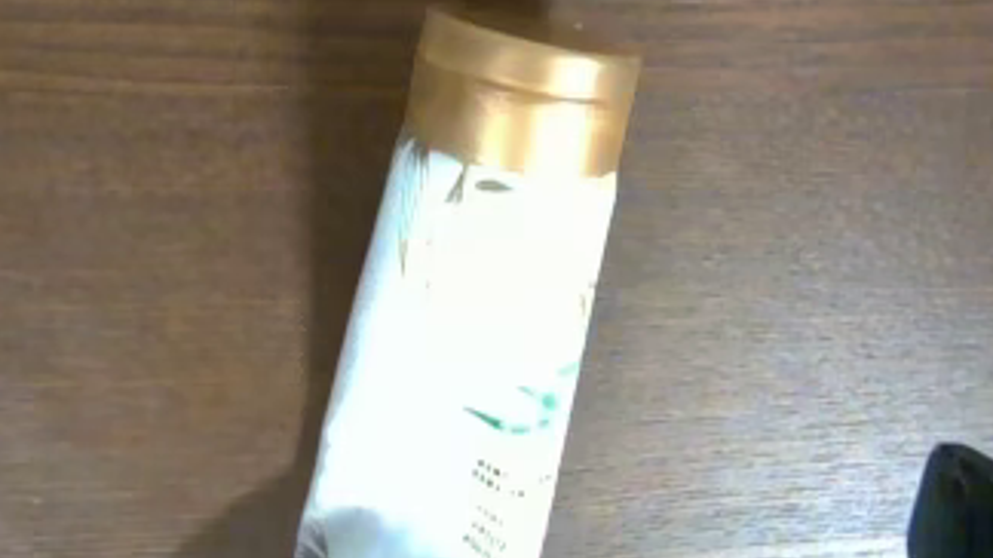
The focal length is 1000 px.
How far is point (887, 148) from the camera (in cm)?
25.4
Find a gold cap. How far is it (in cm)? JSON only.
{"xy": [525, 93], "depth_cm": 19.5}
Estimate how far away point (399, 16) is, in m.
0.239
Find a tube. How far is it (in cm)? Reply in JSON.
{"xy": [421, 531], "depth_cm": 23.7}
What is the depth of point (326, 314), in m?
0.253
